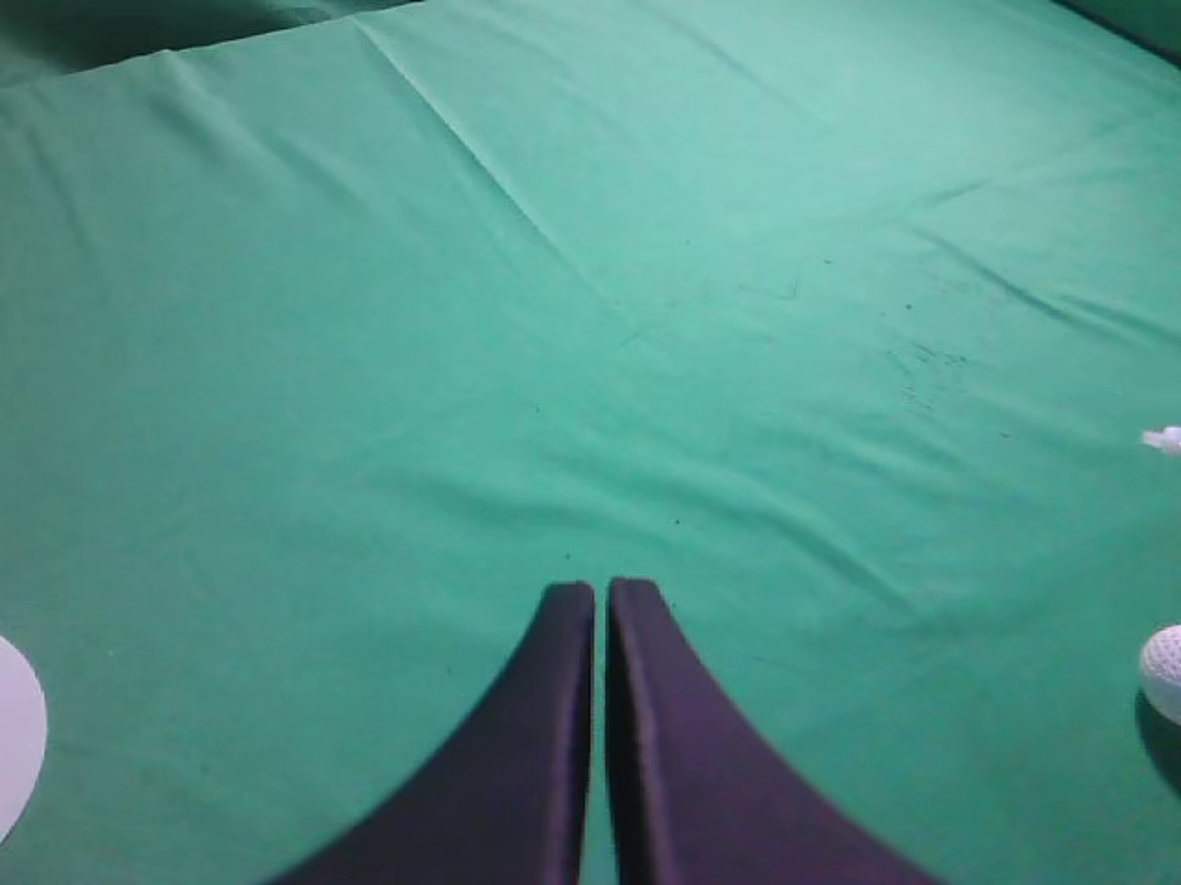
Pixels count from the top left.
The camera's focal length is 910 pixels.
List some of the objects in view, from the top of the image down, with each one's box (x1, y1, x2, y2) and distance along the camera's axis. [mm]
- white plastic object: [1142, 426, 1181, 455], 450 mm
- white ball: [1140, 625, 1181, 725], 358 mm
- white plastic object: [0, 638, 48, 843], 327 mm

